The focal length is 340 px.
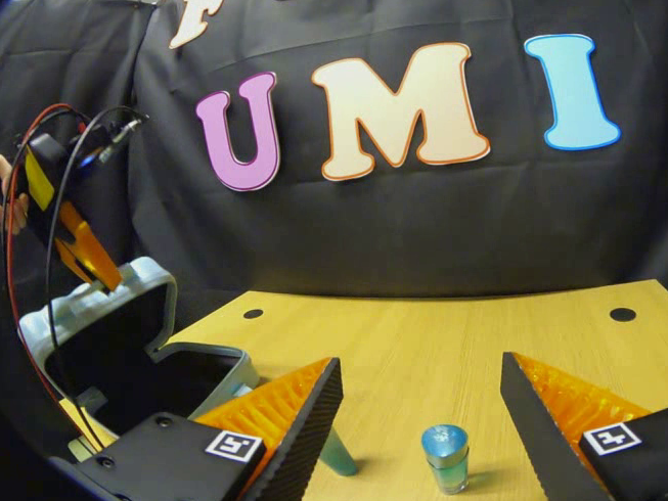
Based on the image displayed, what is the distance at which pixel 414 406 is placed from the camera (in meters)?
0.421

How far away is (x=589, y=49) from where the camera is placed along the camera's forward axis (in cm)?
41.9

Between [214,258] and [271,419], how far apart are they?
905mm

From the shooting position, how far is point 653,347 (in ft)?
1.065

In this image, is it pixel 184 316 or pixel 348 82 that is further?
pixel 184 316

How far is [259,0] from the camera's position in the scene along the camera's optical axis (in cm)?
67.2

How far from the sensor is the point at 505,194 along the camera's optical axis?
58.4 centimetres

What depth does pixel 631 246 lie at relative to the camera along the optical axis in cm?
51.6

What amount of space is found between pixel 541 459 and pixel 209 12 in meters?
1.265

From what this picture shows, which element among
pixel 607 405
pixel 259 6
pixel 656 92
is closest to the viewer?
pixel 607 405

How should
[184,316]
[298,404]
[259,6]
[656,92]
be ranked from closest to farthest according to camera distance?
[298,404]
[656,92]
[259,6]
[184,316]

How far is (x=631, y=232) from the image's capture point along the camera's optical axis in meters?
0.505

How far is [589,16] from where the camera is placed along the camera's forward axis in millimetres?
386

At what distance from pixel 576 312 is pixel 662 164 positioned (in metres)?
0.445

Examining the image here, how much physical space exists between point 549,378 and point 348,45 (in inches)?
31.07

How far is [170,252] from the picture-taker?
1.005 meters

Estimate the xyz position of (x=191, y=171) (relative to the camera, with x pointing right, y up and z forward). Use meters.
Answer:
(-0.420, 0.237, 0.857)

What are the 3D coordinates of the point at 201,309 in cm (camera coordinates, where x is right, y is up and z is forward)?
(-46.1, -22.8, 104.2)

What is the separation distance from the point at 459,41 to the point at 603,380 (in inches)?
30.94

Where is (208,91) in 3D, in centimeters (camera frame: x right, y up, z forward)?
(-38.7, 47.8, 78.1)

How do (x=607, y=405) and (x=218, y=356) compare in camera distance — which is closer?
(x=607, y=405)

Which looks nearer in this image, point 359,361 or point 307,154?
point 359,361

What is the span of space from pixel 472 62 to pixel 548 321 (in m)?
0.626
